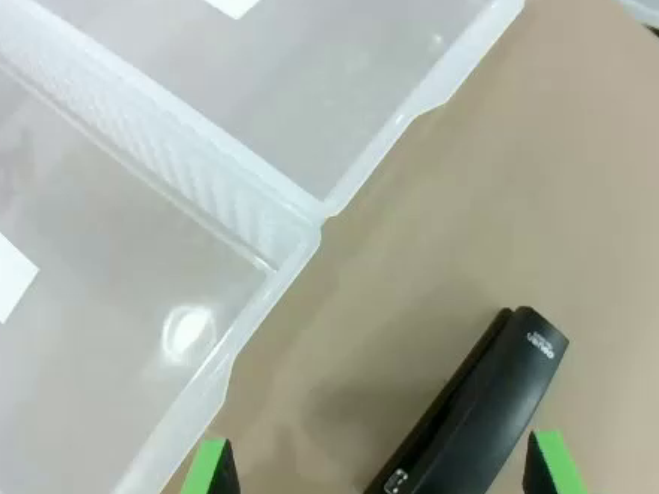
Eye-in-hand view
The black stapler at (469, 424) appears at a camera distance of 0.21 m.
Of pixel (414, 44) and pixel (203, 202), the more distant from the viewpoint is pixel (414, 44).
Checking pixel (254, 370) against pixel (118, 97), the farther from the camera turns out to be pixel (254, 370).
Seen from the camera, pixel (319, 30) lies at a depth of 0.29 m.
